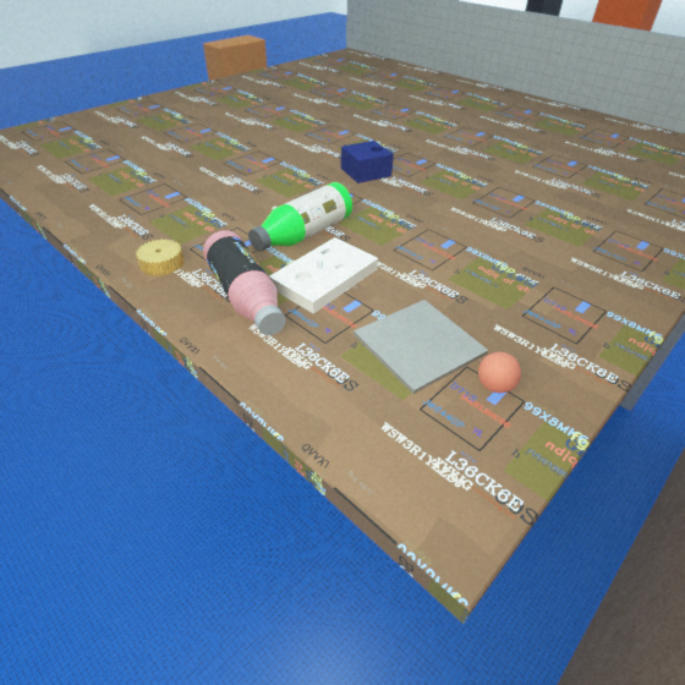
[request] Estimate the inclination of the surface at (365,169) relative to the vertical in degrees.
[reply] 0
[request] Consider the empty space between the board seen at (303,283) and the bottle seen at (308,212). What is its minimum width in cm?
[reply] 2.9
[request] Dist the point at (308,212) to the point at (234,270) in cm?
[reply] 16.0
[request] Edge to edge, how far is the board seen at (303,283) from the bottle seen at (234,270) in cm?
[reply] 0.8
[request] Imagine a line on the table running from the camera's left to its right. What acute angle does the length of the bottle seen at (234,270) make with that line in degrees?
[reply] 62
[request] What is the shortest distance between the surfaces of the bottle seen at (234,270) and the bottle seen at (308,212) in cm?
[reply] 1.6
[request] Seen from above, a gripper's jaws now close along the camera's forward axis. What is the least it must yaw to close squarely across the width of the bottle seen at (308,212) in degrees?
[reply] 47
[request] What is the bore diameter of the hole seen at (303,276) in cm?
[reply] 2.0
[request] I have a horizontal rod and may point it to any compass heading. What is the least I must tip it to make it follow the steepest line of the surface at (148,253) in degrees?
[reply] 0
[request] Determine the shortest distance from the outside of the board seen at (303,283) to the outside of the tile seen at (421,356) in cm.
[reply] 5.8
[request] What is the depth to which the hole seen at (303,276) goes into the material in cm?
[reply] 0.7
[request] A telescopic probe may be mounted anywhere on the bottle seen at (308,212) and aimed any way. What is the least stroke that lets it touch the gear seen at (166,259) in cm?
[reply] 8.6
